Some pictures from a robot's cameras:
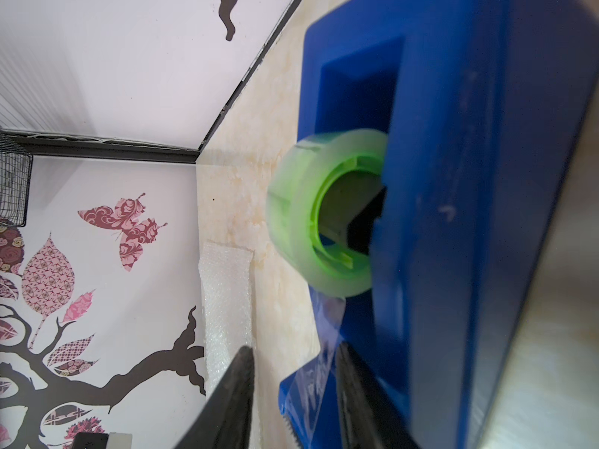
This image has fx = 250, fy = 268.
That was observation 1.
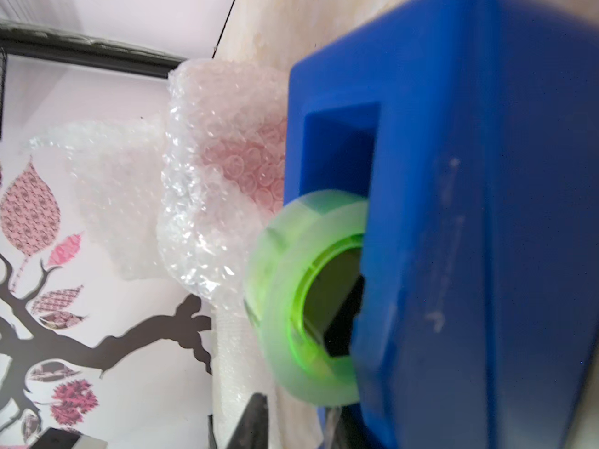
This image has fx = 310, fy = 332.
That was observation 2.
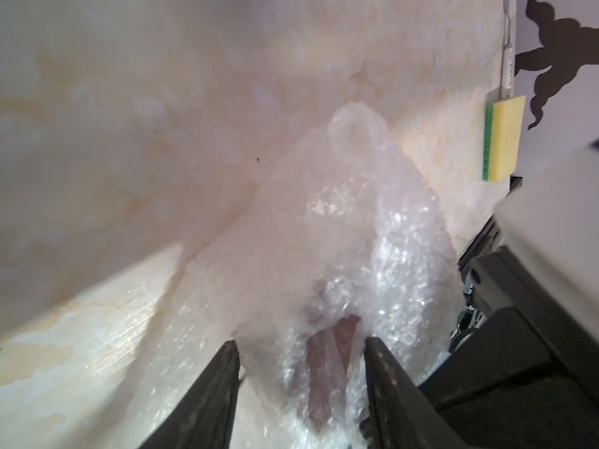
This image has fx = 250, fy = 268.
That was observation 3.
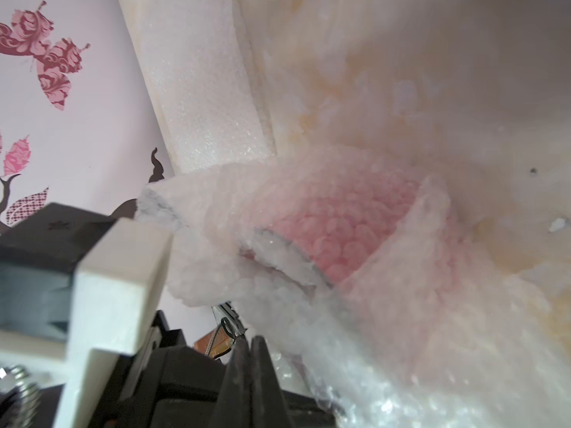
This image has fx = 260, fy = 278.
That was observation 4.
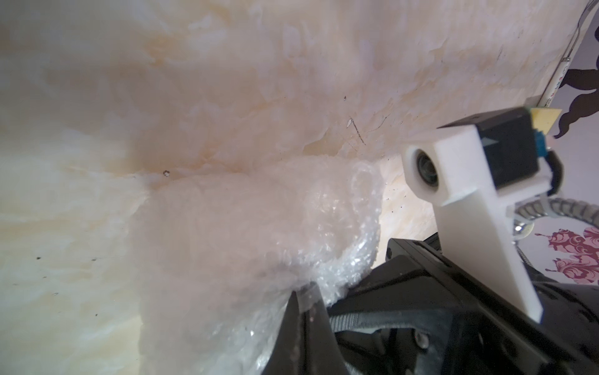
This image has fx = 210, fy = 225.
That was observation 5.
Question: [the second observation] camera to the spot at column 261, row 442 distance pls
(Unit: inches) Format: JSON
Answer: {"estimate_in": 3.2}

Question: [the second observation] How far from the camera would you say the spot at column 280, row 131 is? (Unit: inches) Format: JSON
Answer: {"estimate_in": 6.1}

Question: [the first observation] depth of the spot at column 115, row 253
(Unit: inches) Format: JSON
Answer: {"estimate_in": 24.7}

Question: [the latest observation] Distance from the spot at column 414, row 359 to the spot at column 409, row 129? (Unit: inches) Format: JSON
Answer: {"estimate_in": 7.7}

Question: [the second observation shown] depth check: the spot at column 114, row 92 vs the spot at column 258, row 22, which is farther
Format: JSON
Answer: {"estimate": "spot at column 114, row 92"}

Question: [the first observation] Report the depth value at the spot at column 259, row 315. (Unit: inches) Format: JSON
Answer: {"estimate_in": 12.2}

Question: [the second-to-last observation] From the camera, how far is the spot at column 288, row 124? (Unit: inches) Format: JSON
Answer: {"estimate_in": 8.6}

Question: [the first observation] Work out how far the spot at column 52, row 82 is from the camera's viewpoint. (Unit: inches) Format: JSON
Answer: {"estimate_in": 15.1}

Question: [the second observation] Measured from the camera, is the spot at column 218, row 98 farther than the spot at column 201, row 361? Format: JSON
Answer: {"estimate": false}

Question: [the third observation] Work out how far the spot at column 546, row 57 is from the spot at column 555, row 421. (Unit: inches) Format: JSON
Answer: {"estimate_in": 24.8}

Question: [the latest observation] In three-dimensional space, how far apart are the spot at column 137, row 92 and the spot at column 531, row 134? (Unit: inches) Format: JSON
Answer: {"estimate_in": 7.2}

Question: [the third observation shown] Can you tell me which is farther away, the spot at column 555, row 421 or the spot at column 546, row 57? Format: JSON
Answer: {"estimate": "spot at column 546, row 57"}

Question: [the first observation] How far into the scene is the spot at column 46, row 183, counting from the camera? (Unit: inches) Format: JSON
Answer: {"estimate_in": 22.1}

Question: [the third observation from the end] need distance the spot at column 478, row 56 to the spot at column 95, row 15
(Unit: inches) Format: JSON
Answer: {"estimate_in": 16.8}

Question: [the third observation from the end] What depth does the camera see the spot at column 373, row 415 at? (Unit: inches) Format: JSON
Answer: {"estimate_in": 3.6}

